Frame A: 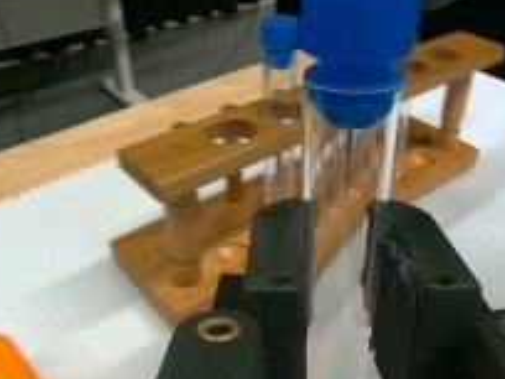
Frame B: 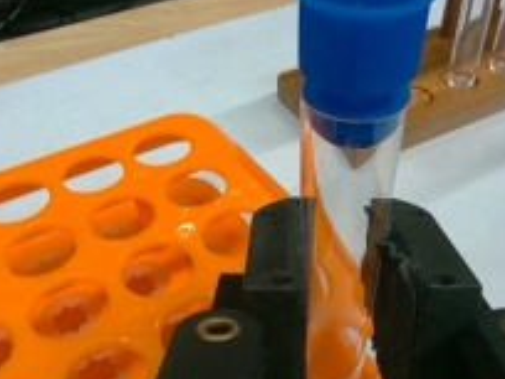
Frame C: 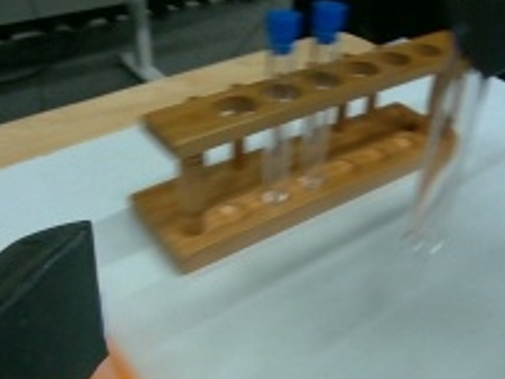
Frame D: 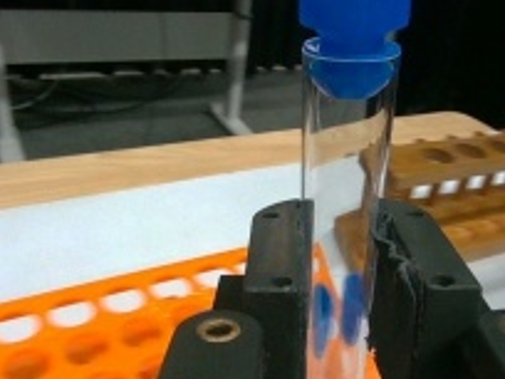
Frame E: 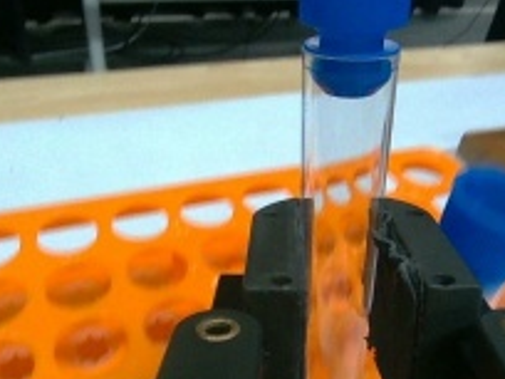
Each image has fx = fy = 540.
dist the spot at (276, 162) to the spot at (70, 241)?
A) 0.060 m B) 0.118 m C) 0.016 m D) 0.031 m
B
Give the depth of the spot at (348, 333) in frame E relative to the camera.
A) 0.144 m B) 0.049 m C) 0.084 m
C
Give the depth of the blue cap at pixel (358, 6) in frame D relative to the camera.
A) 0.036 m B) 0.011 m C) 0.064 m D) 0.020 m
C
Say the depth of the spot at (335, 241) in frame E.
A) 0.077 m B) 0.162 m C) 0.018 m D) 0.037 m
A
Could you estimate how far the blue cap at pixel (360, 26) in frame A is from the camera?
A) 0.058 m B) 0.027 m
A
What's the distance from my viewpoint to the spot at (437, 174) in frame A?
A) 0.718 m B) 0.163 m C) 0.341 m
C
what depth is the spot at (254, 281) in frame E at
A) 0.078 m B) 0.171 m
A
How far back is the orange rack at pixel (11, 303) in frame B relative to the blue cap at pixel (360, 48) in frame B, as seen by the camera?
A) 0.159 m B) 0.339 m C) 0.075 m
C
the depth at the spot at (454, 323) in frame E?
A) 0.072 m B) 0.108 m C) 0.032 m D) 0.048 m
A
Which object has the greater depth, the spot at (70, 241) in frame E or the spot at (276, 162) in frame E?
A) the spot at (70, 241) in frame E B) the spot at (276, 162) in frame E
B
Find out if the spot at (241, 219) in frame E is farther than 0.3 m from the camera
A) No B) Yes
A
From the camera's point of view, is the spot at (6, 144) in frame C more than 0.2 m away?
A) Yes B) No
A
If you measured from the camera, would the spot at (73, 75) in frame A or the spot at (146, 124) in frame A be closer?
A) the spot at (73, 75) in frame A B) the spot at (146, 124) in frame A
B
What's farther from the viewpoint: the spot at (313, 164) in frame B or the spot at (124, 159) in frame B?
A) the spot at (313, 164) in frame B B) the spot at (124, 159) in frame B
B
